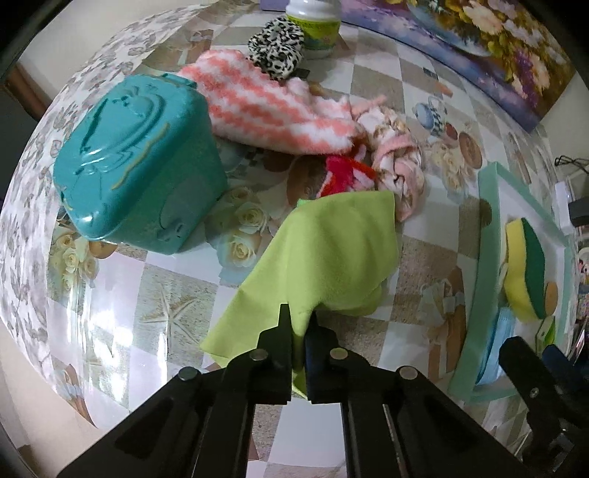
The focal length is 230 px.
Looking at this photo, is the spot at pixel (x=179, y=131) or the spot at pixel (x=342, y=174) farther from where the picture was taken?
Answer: The spot at pixel (x=342, y=174)
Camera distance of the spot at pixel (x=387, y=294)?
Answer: 15.0 centimeters
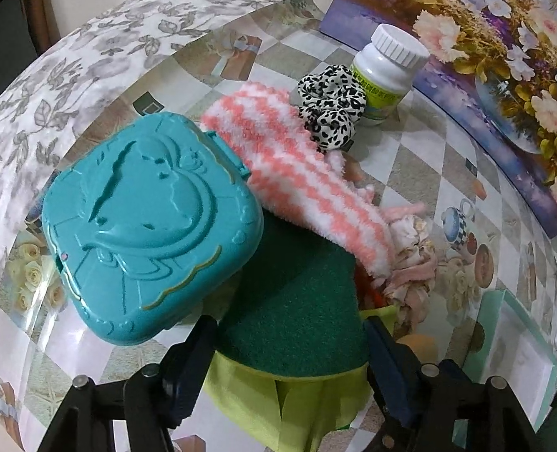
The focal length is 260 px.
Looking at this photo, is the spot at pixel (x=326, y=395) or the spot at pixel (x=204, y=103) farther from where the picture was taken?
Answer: The spot at pixel (x=204, y=103)
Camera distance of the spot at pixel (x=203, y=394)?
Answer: 13.2 centimeters
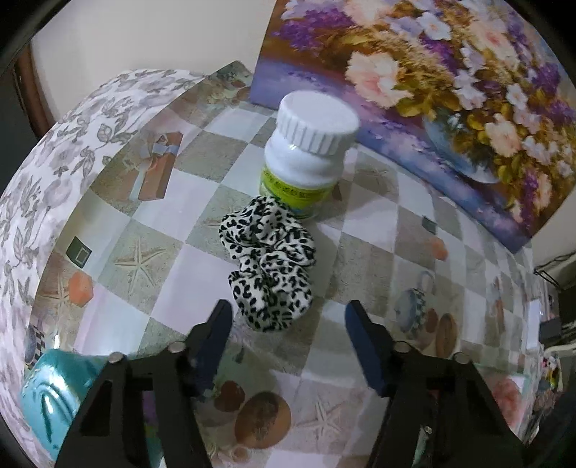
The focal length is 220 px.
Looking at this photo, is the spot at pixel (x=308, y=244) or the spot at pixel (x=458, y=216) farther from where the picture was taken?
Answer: The spot at pixel (x=458, y=216)
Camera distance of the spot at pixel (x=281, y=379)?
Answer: 14.2 centimeters
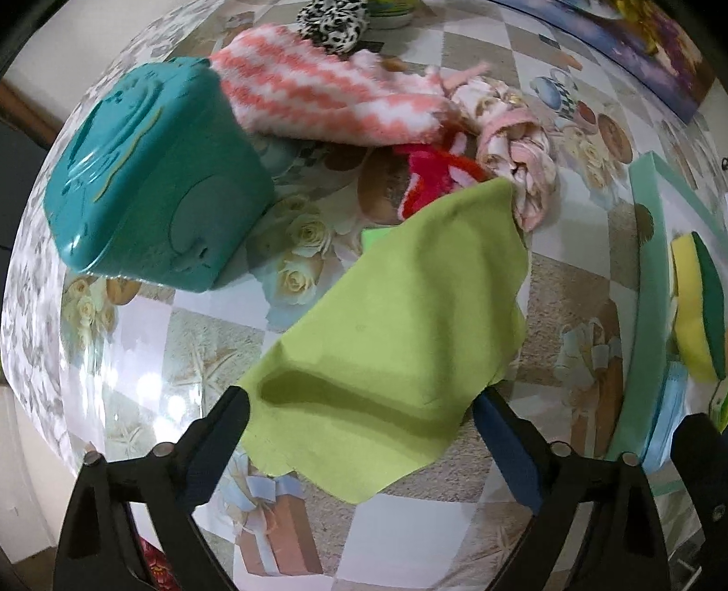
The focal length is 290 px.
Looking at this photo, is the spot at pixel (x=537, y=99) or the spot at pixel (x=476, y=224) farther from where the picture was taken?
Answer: The spot at pixel (x=537, y=99)
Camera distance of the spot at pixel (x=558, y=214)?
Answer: 12.6 centimeters
